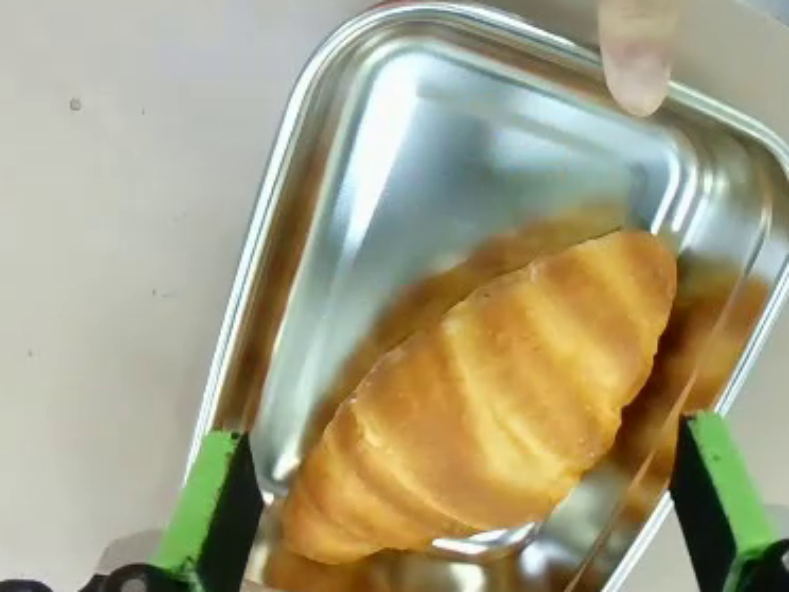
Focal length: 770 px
The real-world width of the golden-brown ridged bread seen at (478, 423) is close to 6.1 centimetres.
The golden-brown ridged bread seen at (478, 423) appears at a camera distance of 19.4 centimetres.
